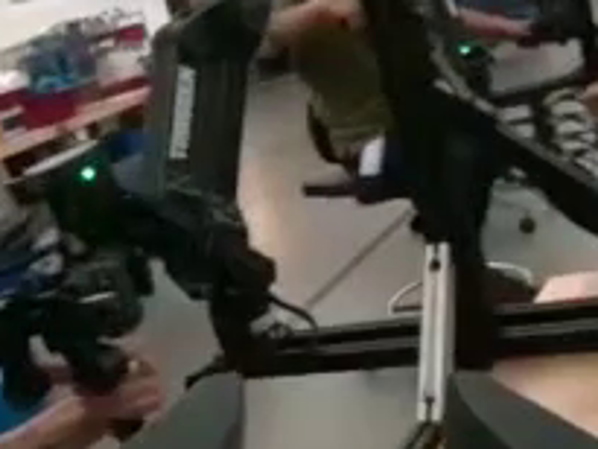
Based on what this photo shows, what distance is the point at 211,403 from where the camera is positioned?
0.313 feet

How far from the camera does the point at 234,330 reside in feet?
3.09

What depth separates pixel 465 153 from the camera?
77.6 centimetres

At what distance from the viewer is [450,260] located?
0.79 m

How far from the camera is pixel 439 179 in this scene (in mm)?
782

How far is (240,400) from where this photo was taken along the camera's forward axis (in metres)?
0.10

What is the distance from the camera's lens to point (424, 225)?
794 mm

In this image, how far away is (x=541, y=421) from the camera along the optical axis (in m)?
0.09

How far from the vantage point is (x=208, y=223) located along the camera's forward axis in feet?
2.86
